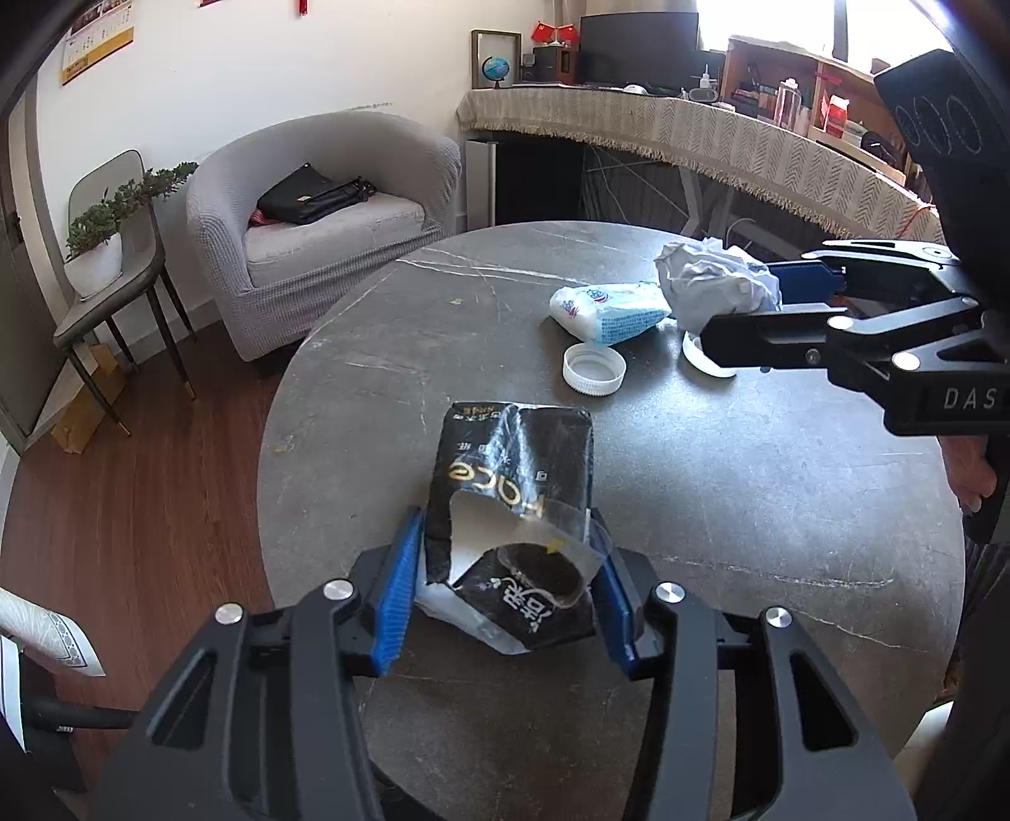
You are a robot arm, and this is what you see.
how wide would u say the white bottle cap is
Probably around 32 millimeters.
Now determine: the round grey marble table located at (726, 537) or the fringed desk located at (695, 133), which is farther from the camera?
That would be the fringed desk.
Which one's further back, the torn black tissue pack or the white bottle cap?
Farther: the white bottle cap
